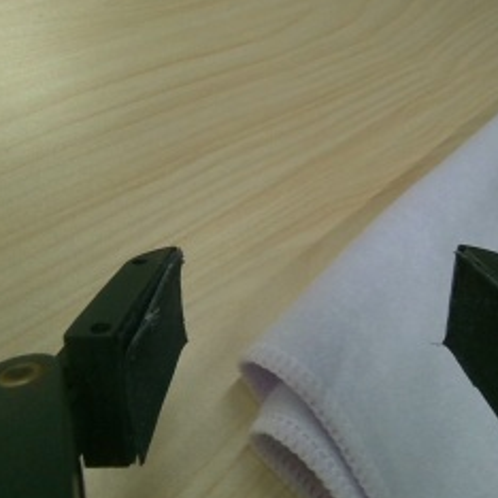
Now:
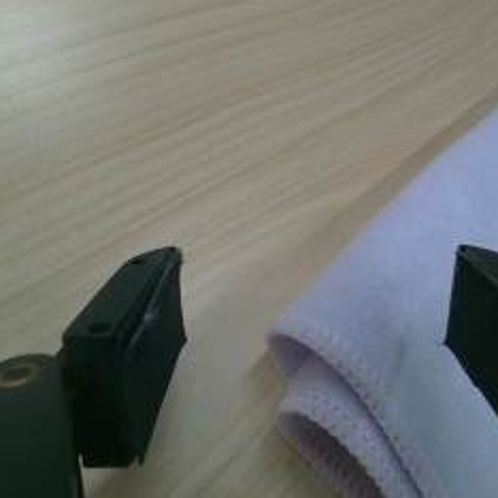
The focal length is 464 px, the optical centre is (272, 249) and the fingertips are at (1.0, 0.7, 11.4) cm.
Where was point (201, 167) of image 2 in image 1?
[185, 210]
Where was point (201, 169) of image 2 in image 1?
[185, 212]
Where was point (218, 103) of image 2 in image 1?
[201, 148]
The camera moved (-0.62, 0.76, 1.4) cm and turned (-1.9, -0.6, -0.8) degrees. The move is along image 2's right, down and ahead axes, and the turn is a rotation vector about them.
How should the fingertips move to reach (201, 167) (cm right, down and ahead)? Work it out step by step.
In image 1: (185, 210)
Lens distortion: small
Corrected for the turn = (185, 210) rotated by (1.9, 0.6, 0.8) degrees = (190, 193)
Shift in y = 193 - 167 = 26 px
Pixels from centre = 193 - 249 = -56 px
Depth = (focal length * move down - pixels from centre * move ahead) / shift = (464 * 0.76 - (-56) * 1.4) / 26 = (352.64 - (-78.4)) / 26 = 431.04 / 26 = 16.6 cm
Right of the camera = (x - centre x) * depth / focal length = (201 - 272) * 16.6 / 464 = -2.5 cm
Down from the camera = (y - centre y) * depth / focal length = (167 - 249) * 16.6 / 464 = -2.9 cm
From the fingertips = (right, down, depth) - fingertips = (-2.5, -2.9, 16.6) - (1.0, 0.7, 11.4) = (-3.5, -3.6, 5.2) cm
Would the fingertips close on that exact spot? no
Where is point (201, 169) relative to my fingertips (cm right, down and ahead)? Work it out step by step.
In image 1: (185, 212)
Lens distortion: small
Corrected for the turn = (185, 212) rotated by (1.9, 0.6, 0.8) degrees = (190, 195)
Shift in y = 195 - 169 = 26 px
Pixels from centre = 195 - 249 = -54 px
Depth = (focal length * move down - pixels from centre * move ahead) / shift = (464 * 0.76 - (-54) * 1.4) / 26 = (352.64 - (-75.6)) / 26 = 428.24 / 26 = 16.5 cm
Right of the camera = (x - centre x) * depth / focal length = (201 - 272) * 16.5 / 464 = -2.5 cm
Down from the camera = (y - centre y) * depth / focal length = (169 - 249) * 16.5 / 464 = -2.8 cm
From the fingertips = (right, down, depth) - fingertips = (-2.5, -2.8, 16.5) - (1.0, 0.7, 11.4) = (-3.5, -3.5, 5.1) cm
Would the fingertips close on that exact spot? no
